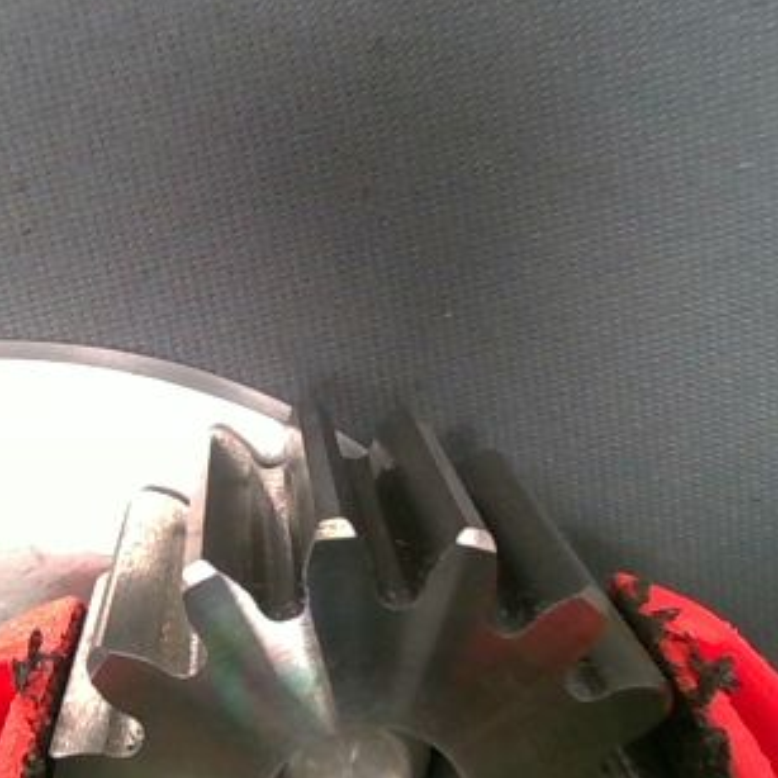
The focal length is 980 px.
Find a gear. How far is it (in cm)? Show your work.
Position in the image: (358, 700)
Edges: (67, 698), (667, 698)
Size in pixels = 667 - 67 = 600 px
Physical size ~ 4.7 cm
Depth = focal length * physical size / size in pixels = 980 * 4.7 / 600 = 7.7 cm
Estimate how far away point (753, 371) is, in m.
0.105
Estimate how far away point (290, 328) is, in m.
0.102
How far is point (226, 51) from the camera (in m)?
0.095
